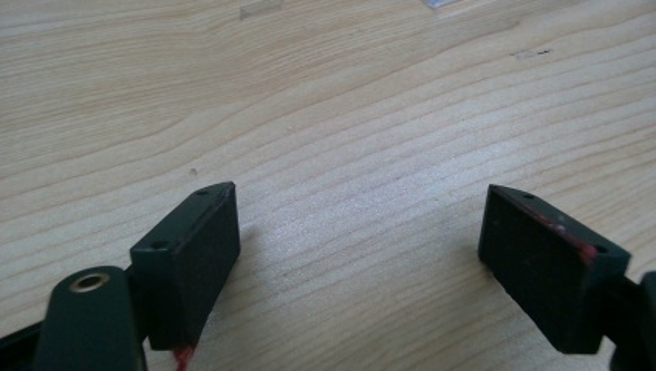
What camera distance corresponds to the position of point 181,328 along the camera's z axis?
7.0cm

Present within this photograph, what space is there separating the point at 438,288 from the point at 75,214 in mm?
149

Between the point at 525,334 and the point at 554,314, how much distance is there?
0.033 metres

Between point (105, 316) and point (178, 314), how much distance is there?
0.68 inches

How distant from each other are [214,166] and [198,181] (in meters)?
0.014

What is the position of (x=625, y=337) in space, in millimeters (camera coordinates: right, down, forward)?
(61, 31, 68)

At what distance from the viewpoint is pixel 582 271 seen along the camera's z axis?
0.072 m

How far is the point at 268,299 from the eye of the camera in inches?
5.00

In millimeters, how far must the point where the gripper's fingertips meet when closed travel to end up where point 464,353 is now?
70

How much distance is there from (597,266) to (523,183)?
9.0 centimetres

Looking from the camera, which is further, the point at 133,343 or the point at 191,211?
the point at 191,211

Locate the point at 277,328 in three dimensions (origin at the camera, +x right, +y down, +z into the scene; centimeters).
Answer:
(-1.8, 5.2, 12.2)

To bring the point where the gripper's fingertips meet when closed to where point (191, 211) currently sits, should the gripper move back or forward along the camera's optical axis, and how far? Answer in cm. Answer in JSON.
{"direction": "back", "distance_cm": 3.1}

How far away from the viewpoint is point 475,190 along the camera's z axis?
0.151 meters

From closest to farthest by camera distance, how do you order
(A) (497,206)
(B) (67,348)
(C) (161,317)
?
(B) (67,348), (C) (161,317), (A) (497,206)

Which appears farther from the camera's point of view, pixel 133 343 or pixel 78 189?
pixel 78 189

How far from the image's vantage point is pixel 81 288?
6.2 cm

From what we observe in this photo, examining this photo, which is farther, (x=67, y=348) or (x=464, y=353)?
(x=464, y=353)

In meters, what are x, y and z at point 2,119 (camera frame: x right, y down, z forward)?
(-0.144, -0.029, 0.147)

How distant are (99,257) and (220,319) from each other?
0.062 metres

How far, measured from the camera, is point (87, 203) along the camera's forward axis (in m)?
0.136

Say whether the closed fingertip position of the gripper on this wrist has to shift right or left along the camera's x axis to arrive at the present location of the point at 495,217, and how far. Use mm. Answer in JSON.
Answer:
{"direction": "right", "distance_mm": 44}

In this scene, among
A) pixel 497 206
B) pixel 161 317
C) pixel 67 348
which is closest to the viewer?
pixel 67 348

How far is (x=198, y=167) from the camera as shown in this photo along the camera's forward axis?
148 mm

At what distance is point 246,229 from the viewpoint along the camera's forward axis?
13.4cm

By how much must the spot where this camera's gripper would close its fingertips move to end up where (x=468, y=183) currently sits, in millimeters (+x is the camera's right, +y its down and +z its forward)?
(54, -9, 40)

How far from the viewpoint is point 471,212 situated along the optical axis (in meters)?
0.147
